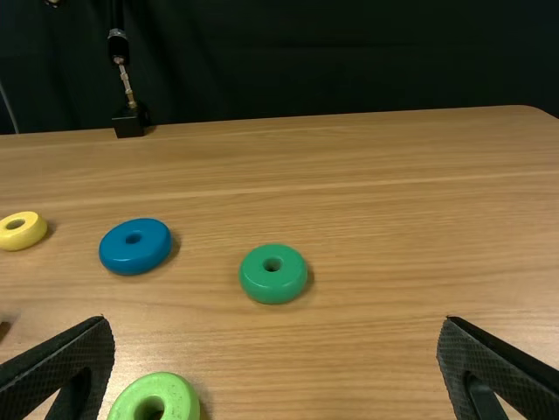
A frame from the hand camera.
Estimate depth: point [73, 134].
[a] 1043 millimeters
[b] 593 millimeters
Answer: [b] 593 millimeters
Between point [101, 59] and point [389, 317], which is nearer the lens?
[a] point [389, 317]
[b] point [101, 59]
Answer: [a] point [389, 317]
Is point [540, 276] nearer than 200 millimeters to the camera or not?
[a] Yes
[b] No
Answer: [b] No
